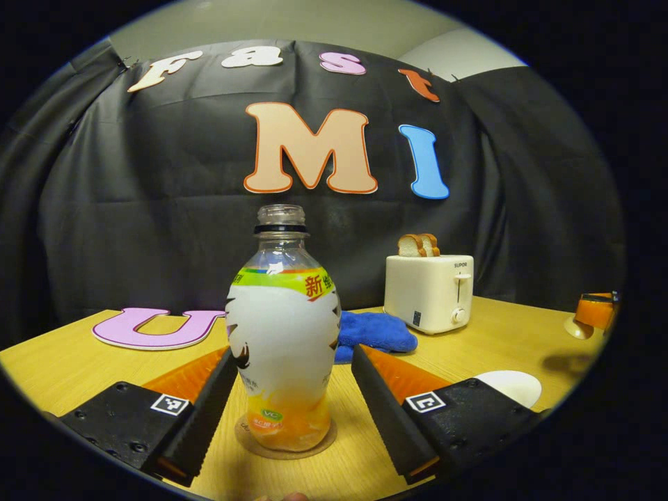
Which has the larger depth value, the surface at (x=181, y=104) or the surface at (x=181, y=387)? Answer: the surface at (x=181, y=104)
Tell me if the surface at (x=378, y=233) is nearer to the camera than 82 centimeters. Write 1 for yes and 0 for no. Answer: 1
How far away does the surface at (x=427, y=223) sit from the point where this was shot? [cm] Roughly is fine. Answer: 69 centimeters
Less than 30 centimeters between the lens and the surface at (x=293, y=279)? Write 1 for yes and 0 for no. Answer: 1
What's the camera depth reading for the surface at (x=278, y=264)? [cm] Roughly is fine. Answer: 12 centimeters
